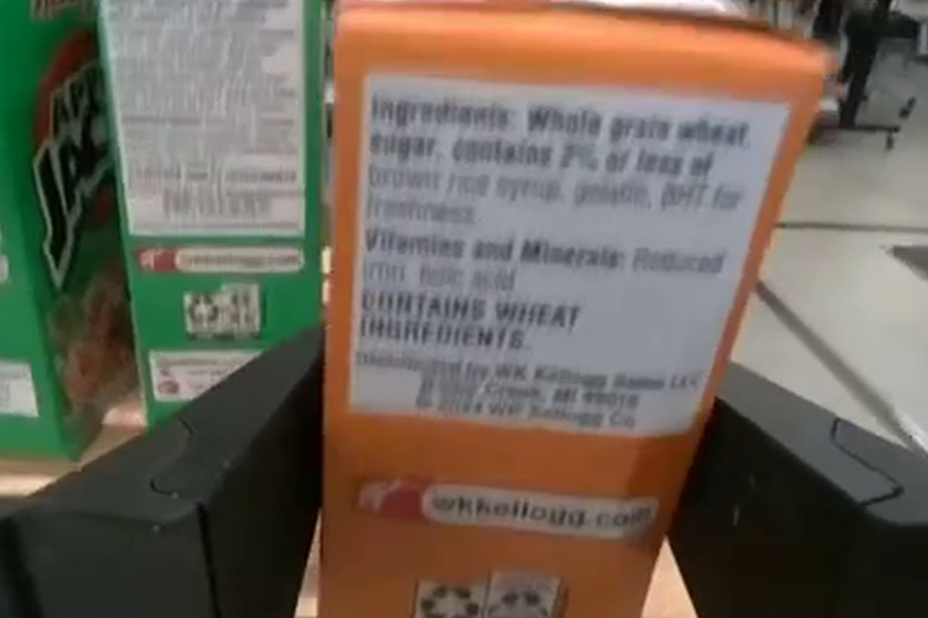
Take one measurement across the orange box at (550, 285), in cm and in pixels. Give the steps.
Actual span ≈ 4.0 cm
Edge pixels: (327, 279), (749, 292)
Apparent span = √((749 − 327)² + (292 − 279)²) = 422 px
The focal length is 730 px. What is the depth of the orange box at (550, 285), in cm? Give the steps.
Depth = focal length × actual span ÷ apparent span = 730 × 4.0 ÷ 422 = 6.9 cm
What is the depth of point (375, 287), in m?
0.069
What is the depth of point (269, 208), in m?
0.150
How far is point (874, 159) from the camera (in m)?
3.673
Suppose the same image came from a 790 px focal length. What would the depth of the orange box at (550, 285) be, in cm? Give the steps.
Depth = focal length × actual span ÷ apparent span = 790 × 4.0 ÷ 422 = 7.5 cm
